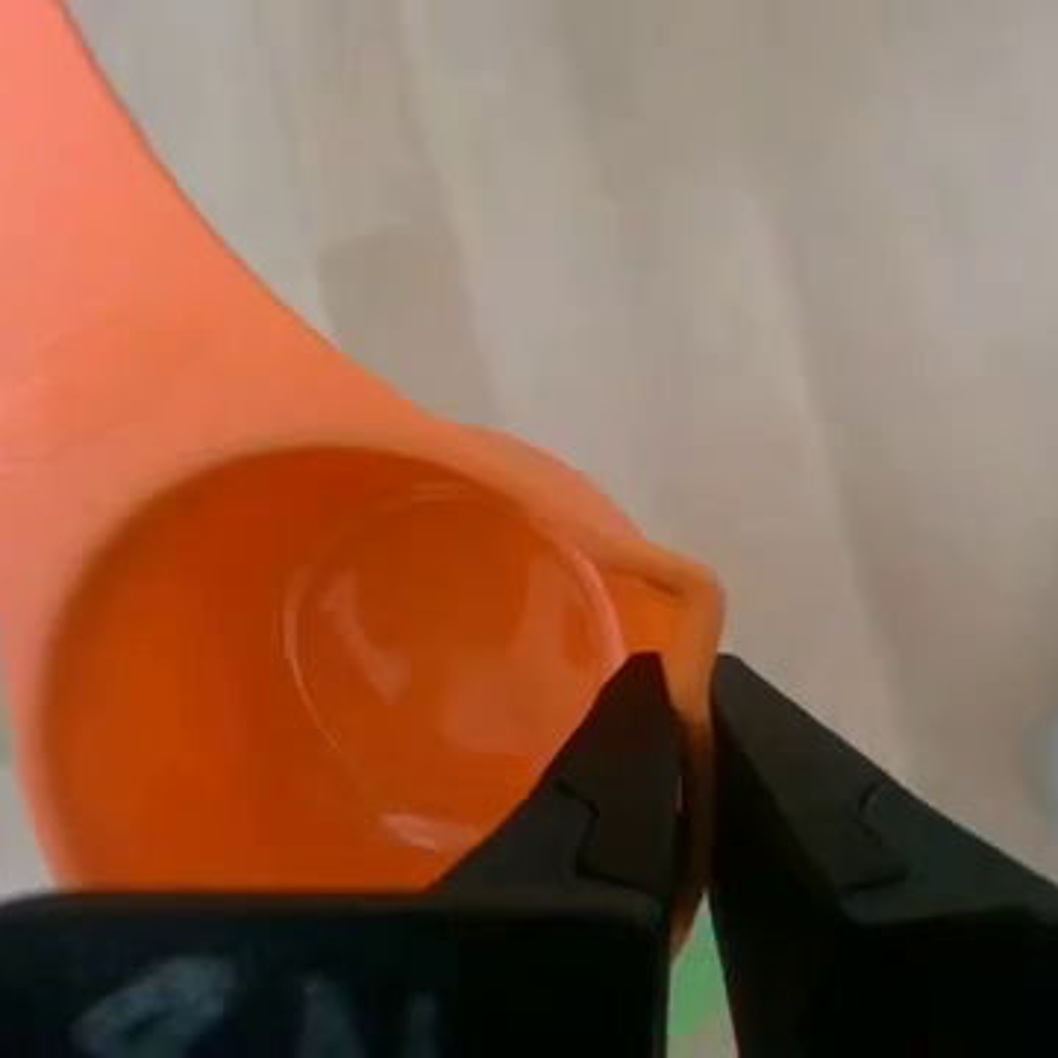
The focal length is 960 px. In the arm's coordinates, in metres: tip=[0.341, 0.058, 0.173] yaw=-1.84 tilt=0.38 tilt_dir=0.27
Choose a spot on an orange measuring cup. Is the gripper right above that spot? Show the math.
Orange measuring cup: pixel (321, 598)
Going straight down, the gripper lands at: (749, 569)
Error right in the picture: about -0.051 m
Error up in the picture: about 0.009 m (measured parallel to the ground, though from here the point appears below the landing spot)
Picture right, in the arm's axes = (cos(yaw), sin(yaw)) = (cos(-1.84), sin(-1.84)) = (-0.266, -0.964)
Picture up, in the arm's axes = (-sin(yaw), cos(yaw)) = (0.964, -0.266)
Move = error right * picture right + error up * picture up = -0.051 * (-0.266, -0.964) + 0.009 * (0.964, -0.266) = (0.022, 0.047) m
New position = tip + move = (0.341, 0.058) + (0.022, 0.047) = (0.363, 0.105) m
Length of the move = sqrt(0.022^2 + 0.047^2) = 0.052 m
Lined up (within 0.02 m)? 0.052 >= 0.02, so no
